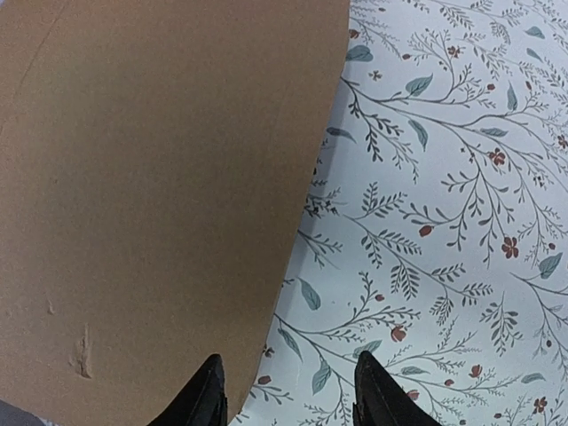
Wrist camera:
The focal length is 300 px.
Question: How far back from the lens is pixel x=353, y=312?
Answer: approximately 21.0 centimetres

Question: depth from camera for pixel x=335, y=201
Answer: approximately 22.3 centimetres

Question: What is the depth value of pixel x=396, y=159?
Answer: approximately 22.0 centimetres

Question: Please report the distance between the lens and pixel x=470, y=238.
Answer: approximately 20.4 centimetres

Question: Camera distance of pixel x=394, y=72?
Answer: approximately 22.9 centimetres

